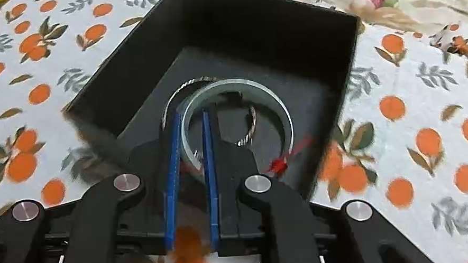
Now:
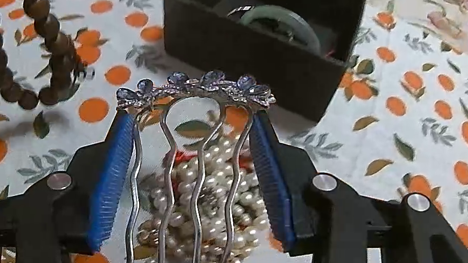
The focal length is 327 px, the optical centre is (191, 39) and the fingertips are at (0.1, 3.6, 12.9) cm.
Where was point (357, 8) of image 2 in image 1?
[346, 54]
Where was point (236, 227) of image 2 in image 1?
out of view
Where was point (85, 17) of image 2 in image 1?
[24, 112]
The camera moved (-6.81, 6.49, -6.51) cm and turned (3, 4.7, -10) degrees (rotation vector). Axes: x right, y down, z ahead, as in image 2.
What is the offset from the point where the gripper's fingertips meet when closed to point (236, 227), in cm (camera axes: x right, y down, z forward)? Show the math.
Match in image 1: out of view, so can't triangulate
Depth ≈ 14.5 cm
Right of the camera ≈ 2.3 cm
Down from the camera ≈ 9.6 cm
Offset = (right, down, depth) - fingertips = (2.3, 9.6, 14.5) - (0.1, 3.6, 12.9) = (2.2, 6.0, 1.6) cm
Between the fingers? no
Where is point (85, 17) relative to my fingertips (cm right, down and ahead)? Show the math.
Match in image 1: (24, 112)
Lens distortion: too large to triangulate
Depth ≈ 28.6 cm
Right of the camera ≈ -9.6 cm
Down from the camera ≈ -2.0 cm
Offset = (right, down, depth) - fingertips = (-9.6, -2.0, 28.6) - (0.1, 3.6, 12.9) = (-9.7, -5.6, 15.7) cm
Between the fingers? no
